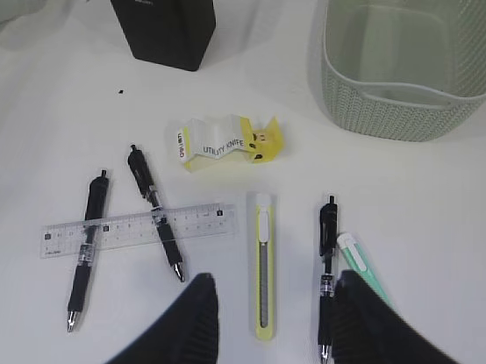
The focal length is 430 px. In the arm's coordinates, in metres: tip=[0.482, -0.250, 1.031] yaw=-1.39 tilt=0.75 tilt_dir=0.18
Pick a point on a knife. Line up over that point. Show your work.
Knife: pixel (264, 264)
Going straight down, the gripper lands at: (269, 320)
Offset right in the picture ≈ -0.004 m
Offset up in the picture ≈ 0.046 m
Picture right, in the arm's axes = (cos(yaw), sin(yaw)) = (cos(-1.39), sin(-1.39)) = (0.180, -0.984)
Picture up, in the arm's axes = (-sin(yaw), cos(yaw)) = (0.984, 0.180)
Move = offset right × picture right + offset up × picture up = -0.004 × (0.180, -0.984) + 0.046 × (0.984, 0.180) = (0.045, 0.012) m
Target = tip + move = (0.482, -0.250) + (0.045, 0.012) = (0.527, -0.238) m
Length of the move = √(0.045² + 0.012²) = 0.047 m
Lined up before moving (within 0.02 m)? 0.047 ≥ 0.02, so no
